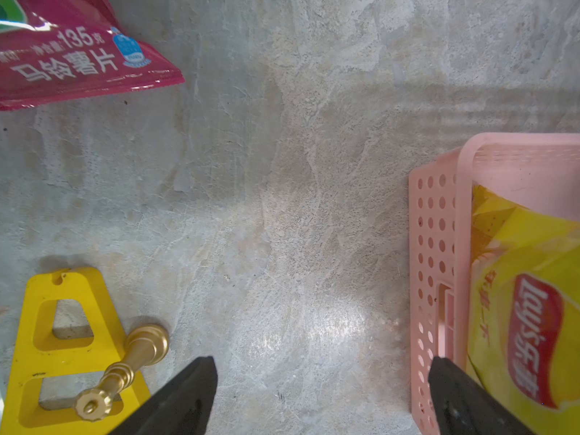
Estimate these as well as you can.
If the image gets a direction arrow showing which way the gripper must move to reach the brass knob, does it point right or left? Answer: left
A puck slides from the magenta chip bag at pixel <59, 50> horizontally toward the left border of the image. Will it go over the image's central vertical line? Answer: no
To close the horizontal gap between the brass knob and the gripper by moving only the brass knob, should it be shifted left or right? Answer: right
